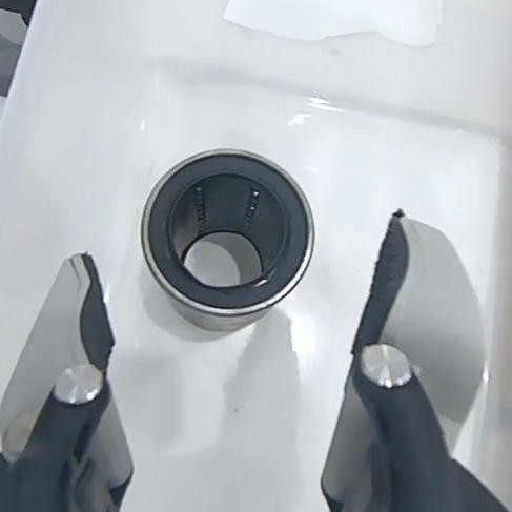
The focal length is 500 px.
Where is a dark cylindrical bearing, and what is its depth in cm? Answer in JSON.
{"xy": [239, 200], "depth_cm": 17.0}
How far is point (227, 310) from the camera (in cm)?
14.5
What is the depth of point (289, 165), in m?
0.23
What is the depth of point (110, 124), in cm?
22.3
